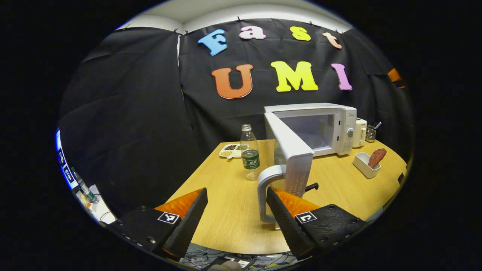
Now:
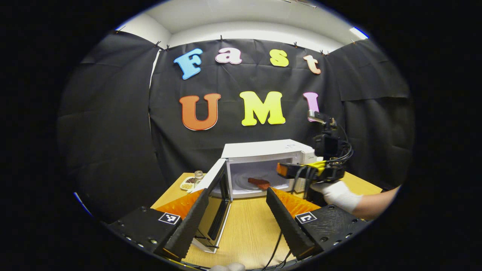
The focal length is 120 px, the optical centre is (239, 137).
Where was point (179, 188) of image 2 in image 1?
[217, 156]
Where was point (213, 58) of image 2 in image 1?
[237, 35]
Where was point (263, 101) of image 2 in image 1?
[294, 70]
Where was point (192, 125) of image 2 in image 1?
[227, 94]
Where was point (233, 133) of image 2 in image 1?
[269, 100]
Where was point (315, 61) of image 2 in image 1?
[334, 37]
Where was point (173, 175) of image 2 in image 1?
[209, 147]
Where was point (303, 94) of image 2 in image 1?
[331, 64]
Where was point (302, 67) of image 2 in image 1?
[324, 41]
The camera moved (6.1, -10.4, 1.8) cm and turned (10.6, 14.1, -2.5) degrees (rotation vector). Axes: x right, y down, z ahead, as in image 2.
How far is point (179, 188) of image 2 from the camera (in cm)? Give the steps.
Same point in image 1: (217, 156)
Lens distortion: too large to triangulate
Estimated depth: about 54.7 cm
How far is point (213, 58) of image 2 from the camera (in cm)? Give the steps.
Same point in image 1: (237, 35)
Lens distortion: too large to triangulate
Estimated depth: about 80.0 cm
